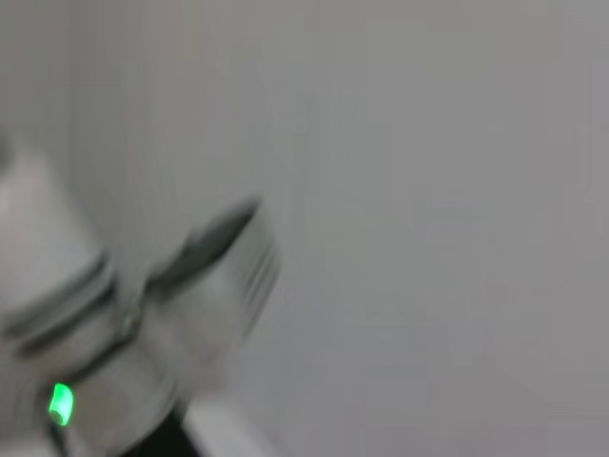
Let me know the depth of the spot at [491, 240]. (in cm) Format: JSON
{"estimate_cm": 52.2}

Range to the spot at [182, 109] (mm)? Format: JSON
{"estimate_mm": 737}

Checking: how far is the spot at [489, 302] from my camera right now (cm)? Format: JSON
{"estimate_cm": 53.1}

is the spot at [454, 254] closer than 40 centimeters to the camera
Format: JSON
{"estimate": false}

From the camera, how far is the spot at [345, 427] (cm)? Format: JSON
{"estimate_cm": 63.6}

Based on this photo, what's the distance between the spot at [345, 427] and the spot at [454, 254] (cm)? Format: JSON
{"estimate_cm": 23.6}

